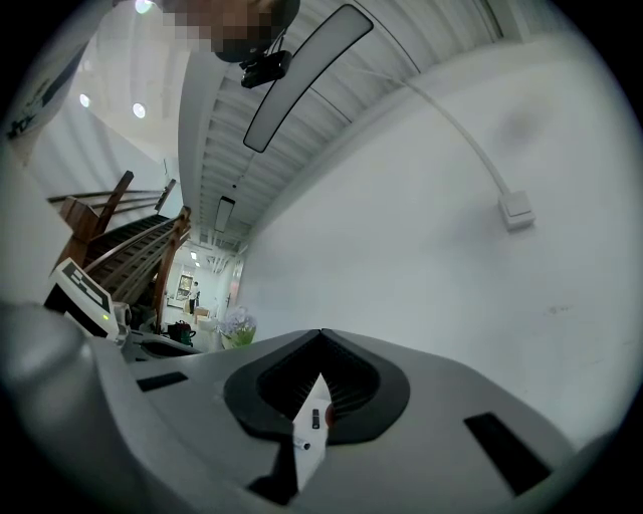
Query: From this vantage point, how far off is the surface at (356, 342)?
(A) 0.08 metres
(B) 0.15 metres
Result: A
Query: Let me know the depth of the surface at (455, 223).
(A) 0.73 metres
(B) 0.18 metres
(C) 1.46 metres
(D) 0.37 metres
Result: D
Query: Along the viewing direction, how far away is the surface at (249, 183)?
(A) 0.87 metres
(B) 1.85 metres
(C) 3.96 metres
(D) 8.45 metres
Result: B
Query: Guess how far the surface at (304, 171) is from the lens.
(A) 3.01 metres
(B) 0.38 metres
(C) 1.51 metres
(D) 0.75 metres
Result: C
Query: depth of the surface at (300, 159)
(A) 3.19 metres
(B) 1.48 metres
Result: B
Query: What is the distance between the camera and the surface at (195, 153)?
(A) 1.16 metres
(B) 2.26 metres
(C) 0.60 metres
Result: A
